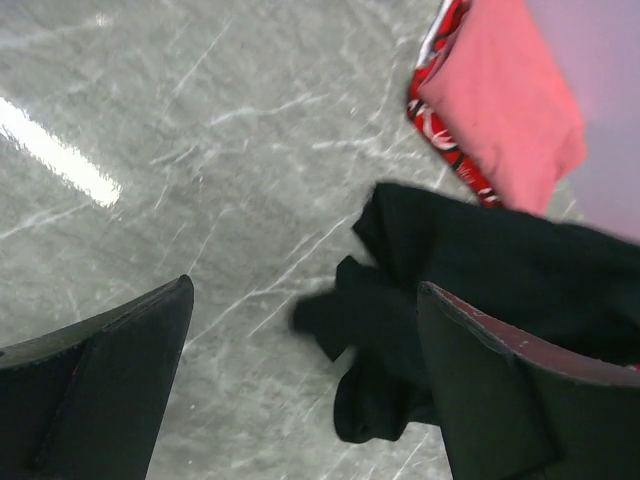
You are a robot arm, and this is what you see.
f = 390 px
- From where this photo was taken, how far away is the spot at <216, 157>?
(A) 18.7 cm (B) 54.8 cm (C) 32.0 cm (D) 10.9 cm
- C
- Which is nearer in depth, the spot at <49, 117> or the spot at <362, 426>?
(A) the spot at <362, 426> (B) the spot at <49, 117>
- B
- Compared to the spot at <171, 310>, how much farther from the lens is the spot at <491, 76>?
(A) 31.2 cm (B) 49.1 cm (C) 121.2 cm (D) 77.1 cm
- A
